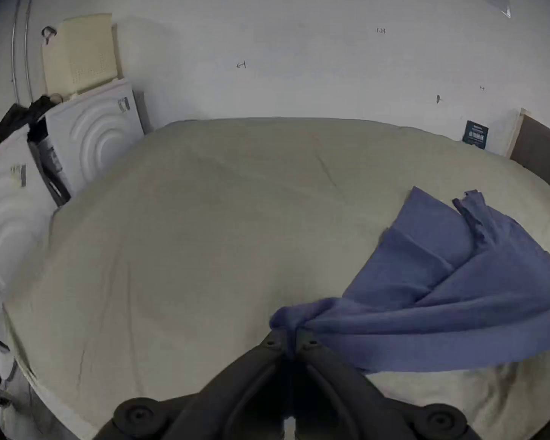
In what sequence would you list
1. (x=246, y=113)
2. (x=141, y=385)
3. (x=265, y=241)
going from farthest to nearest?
(x=246, y=113) → (x=265, y=241) → (x=141, y=385)

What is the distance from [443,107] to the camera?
2.531 ft

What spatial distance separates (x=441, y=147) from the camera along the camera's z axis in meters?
0.641

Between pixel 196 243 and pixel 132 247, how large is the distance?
12.3 cm

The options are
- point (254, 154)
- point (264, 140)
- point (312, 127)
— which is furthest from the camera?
point (312, 127)

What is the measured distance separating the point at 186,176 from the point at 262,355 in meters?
0.478

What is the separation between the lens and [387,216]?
1.054ft

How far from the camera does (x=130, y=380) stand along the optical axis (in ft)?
0.503

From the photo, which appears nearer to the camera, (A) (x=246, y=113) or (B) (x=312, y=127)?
(B) (x=312, y=127)

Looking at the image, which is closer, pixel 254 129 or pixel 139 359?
pixel 139 359

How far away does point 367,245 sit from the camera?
0.275 m

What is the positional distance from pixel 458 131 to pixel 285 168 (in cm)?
108.5

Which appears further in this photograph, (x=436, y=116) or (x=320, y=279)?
(x=436, y=116)

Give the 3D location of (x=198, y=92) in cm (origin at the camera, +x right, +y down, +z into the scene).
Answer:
(-41.2, -67.9, 97.3)

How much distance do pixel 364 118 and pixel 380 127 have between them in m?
0.150

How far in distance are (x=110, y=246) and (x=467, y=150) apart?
50.13 inches

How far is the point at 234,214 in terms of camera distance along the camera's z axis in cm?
34.8

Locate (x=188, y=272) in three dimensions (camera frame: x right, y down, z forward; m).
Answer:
(-0.116, 0.067, 0.265)

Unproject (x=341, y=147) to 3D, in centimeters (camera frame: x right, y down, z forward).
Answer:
(18.6, -21.2, 57.4)

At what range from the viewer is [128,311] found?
22.0 cm

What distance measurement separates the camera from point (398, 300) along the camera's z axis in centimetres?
19.2

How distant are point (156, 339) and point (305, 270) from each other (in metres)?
0.197

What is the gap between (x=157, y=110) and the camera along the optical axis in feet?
3.469
